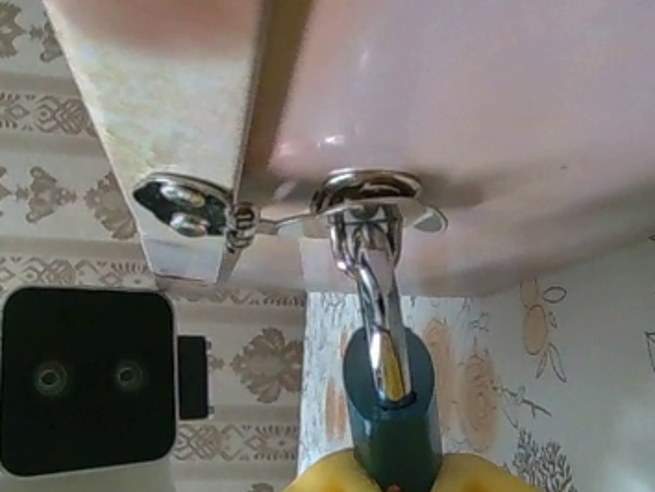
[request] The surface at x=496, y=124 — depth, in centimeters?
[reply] Approximately 6.8 cm
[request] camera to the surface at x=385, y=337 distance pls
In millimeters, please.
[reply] Approximately 83 mm
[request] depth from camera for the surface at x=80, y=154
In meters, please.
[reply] Approximately 0.658 m
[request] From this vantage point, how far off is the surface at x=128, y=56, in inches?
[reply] Approximately 2.3 in
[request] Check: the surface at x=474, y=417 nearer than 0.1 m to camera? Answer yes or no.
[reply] No
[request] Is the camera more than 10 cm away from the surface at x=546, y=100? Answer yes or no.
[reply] No
